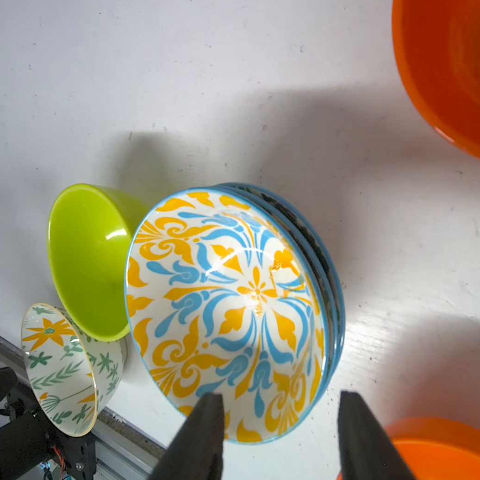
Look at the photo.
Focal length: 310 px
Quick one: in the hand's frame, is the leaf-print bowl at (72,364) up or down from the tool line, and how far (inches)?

down: 6.7

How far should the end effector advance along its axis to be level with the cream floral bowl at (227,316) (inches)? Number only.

3.5

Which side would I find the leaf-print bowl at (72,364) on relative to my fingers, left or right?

left

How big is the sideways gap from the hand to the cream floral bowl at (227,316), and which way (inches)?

left: 1.3

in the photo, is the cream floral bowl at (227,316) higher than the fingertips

yes

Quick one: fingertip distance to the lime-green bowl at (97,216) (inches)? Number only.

9.0

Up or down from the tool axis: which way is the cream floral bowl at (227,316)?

down

